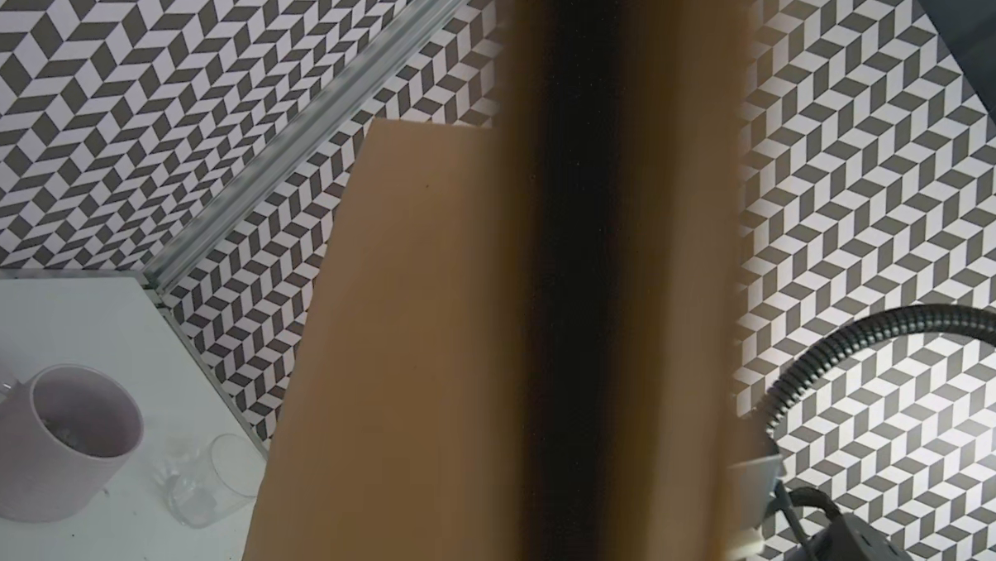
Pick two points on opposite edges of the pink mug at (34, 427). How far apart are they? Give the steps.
Real span ≈ 11.6 cm
Opposite edges: (33, 523), (35, 373)
Apparent span = √((35 - 33)² + (523 - 373)²) = 150 px
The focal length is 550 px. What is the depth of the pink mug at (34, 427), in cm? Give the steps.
Distance = focal length × real span / apparent span = 550 × 11.6 / 150 = 42.5 cm
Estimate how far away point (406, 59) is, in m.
0.69
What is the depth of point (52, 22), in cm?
40.4
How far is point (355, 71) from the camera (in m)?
0.67
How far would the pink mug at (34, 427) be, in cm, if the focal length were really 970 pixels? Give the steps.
Distance = focal length × real span / apparent span = 970 × 11.6 / 150 = 75.0 cm
